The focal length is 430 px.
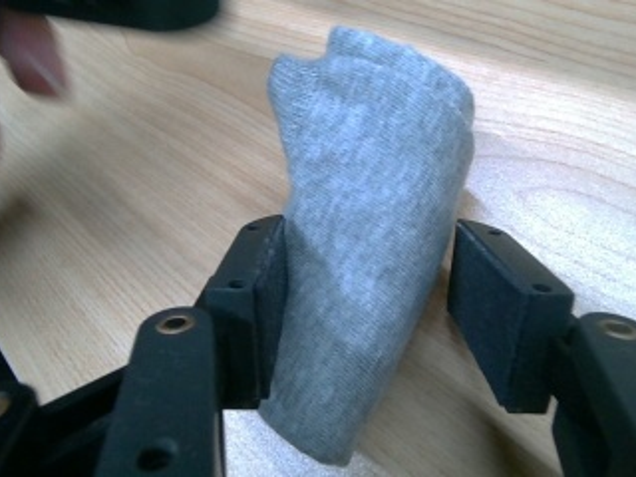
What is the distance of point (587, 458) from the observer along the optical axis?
0.191ft

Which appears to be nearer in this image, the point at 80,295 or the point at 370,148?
the point at 370,148

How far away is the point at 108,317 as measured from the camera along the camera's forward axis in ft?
0.492

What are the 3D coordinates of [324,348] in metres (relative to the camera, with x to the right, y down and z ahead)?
(0.001, 0.021, 0.083)

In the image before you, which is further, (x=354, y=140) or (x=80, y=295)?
(x=80, y=295)

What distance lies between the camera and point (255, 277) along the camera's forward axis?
7.1cm

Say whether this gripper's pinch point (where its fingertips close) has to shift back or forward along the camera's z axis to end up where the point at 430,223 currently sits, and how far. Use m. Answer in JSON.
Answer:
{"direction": "back", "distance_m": 0.028}

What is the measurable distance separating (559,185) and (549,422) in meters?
0.059

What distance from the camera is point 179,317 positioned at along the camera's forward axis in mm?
67

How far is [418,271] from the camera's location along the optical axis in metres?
0.084

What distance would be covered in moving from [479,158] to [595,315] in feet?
0.228

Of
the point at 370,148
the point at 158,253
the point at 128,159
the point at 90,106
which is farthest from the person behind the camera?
the point at 90,106

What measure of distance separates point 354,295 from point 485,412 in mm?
45

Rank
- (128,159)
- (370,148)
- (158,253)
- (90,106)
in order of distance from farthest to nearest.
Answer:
(90,106), (128,159), (158,253), (370,148)

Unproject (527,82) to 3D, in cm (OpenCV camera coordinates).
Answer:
(6.4, -4.8, 12.9)

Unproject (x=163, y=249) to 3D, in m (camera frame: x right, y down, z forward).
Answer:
(-0.054, 0.004, 0.154)

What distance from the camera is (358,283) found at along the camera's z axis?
83 mm

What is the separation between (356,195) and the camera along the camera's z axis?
83 mm

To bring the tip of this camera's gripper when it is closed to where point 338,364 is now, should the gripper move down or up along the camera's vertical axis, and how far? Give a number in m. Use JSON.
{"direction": "down", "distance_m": 0.018}

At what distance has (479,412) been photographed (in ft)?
0.319

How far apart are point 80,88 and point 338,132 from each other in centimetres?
19.3

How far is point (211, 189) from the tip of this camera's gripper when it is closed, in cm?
7.3

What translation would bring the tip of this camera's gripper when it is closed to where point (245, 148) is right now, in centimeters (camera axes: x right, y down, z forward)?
(-3.9, -4.0, 4.9)

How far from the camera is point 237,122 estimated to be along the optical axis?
16.8 cm

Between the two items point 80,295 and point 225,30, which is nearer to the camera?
point 80,295

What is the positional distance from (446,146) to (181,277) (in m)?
0.099
